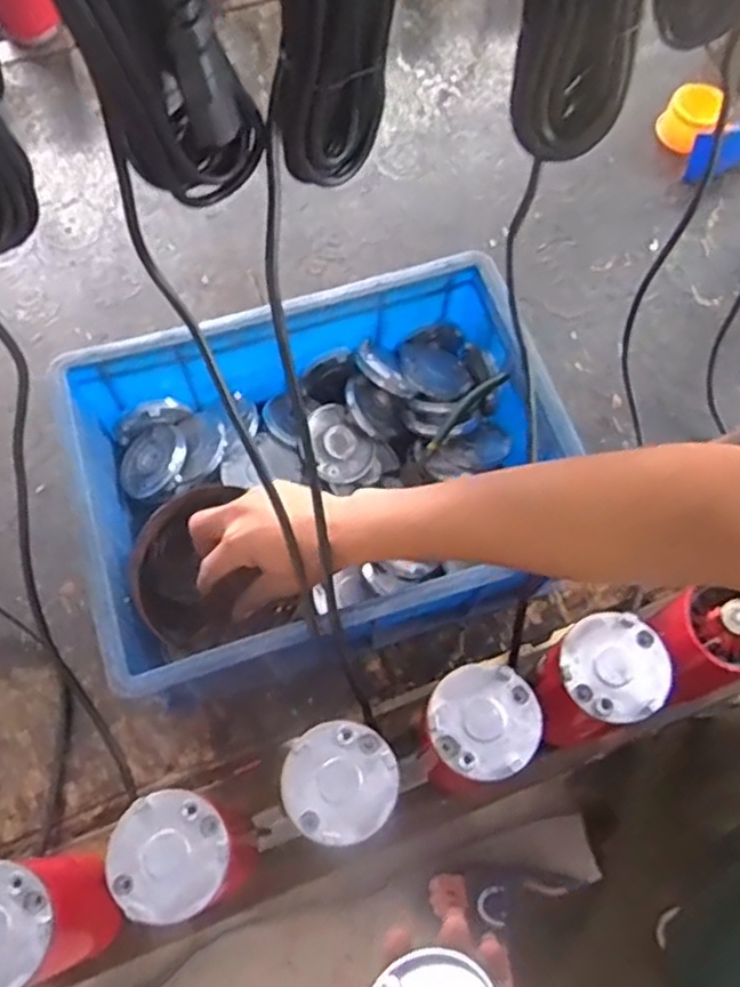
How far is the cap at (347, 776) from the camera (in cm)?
49.5
